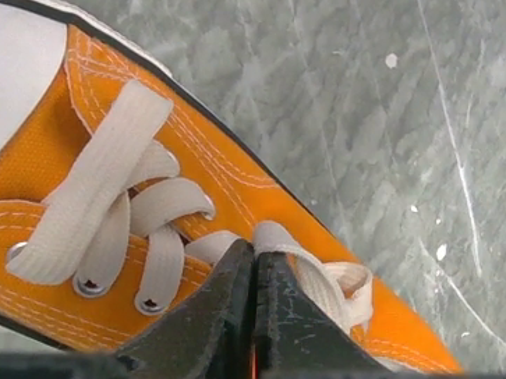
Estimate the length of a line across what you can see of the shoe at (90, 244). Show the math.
Actual size ≈ 8.0 cm
Edge pixels: (32, 336), (187, 93)
Size in pixels = √((187 - 32)² + (336 - 93)²) = 288 px
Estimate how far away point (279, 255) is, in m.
0.13
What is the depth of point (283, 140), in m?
0.24
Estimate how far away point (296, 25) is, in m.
0.24
